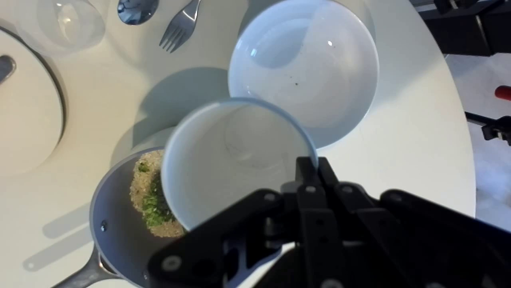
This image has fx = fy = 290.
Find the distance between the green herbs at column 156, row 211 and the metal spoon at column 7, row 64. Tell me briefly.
Close to 10.2 inches.
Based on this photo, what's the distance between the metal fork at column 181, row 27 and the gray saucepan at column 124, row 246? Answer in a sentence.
It's about 11.0 inches.
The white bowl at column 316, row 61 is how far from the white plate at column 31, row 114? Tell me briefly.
About 15.2 inches apart.
